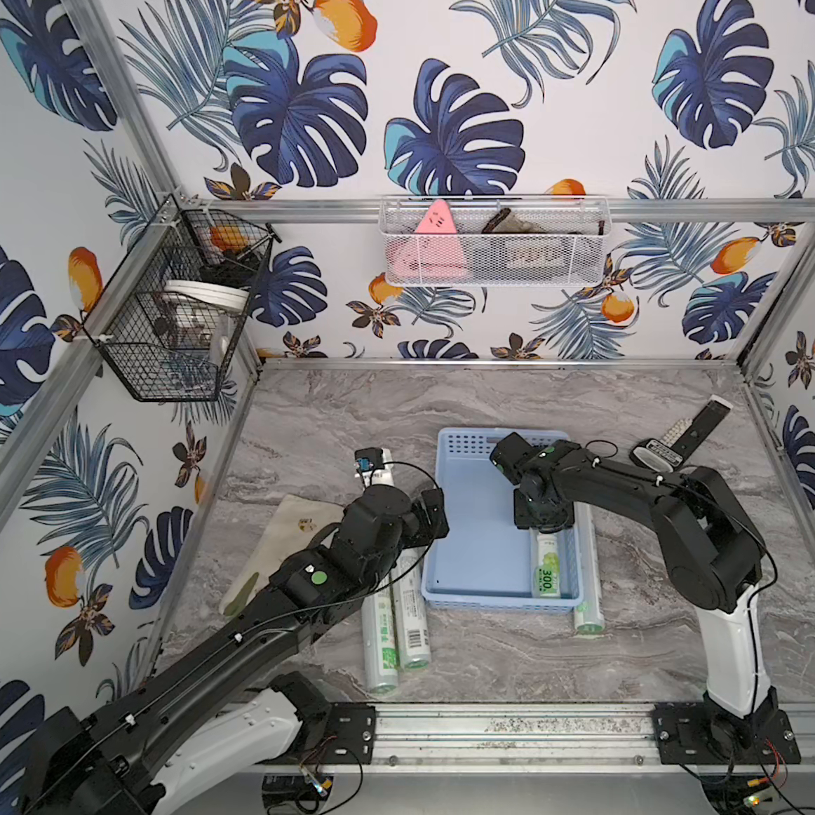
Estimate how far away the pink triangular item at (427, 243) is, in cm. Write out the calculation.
Real span ≈ 11.7 cm
Edge pixels: (427, 208), (427, 278)
Apparent span = 278 − 208 = 70 px
Focal length ≈ 520 px
Depth = focal length × real span ÷ apparent span = 520 × 11.7 ÷ 70 = 86.9 cm
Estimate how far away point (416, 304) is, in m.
1.161
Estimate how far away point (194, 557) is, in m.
0.962
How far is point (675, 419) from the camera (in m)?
1.134
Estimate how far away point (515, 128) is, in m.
0.868
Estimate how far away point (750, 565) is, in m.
0.557
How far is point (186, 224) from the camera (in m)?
0.938
